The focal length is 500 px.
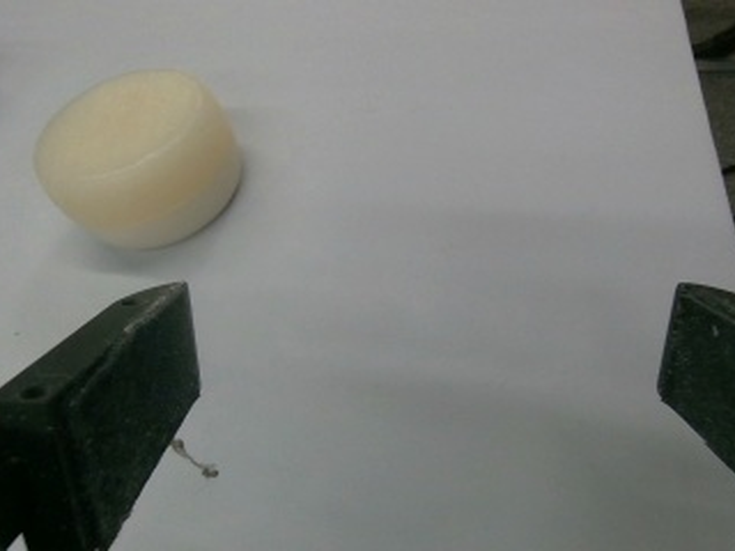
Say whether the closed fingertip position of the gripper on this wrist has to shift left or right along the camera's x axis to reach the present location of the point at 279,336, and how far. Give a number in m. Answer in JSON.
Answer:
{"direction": "left", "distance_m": 0.040}

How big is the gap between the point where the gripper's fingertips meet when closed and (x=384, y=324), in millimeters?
37

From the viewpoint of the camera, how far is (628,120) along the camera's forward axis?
6.75 inches

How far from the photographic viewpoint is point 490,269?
0.150m

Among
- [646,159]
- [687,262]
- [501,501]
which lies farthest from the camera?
[646,159]

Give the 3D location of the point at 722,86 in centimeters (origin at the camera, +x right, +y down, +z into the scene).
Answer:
(85.9, -45.9, 116.4)

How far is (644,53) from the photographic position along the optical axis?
0.619ft

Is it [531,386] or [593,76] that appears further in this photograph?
[593,76]

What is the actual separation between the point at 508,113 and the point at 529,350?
96 millimetres

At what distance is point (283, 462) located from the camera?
0.428 ft

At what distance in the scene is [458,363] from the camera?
0.136 m

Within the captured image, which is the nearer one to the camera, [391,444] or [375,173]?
[391,444]

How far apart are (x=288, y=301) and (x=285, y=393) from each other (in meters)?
0.030

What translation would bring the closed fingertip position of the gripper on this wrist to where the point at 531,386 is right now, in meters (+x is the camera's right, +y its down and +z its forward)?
(0.029, 0.023, 0.016)

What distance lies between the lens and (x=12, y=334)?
0.174 m

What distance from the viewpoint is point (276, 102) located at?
21.7cm

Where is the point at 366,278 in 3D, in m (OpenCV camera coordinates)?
(0.000, 0.001, 0.157)

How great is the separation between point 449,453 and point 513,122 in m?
0.121

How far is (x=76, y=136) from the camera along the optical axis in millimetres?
171

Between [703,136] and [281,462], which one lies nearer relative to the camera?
[281,462]

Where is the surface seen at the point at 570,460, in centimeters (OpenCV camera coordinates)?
(4.9, 4.4, 11.7)

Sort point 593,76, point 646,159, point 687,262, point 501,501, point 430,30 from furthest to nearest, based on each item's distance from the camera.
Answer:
point 430,30 > point 593,76 > point 646,159 > point 687,262 > point 501,501

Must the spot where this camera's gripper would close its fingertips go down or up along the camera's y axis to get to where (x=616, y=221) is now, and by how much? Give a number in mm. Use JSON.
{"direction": "up", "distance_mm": 23}

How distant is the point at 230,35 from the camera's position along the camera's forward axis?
0.256 metres

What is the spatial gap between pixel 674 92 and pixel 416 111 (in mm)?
94

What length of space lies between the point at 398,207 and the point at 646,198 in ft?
0.259

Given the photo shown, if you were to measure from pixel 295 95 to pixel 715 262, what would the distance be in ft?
0.556
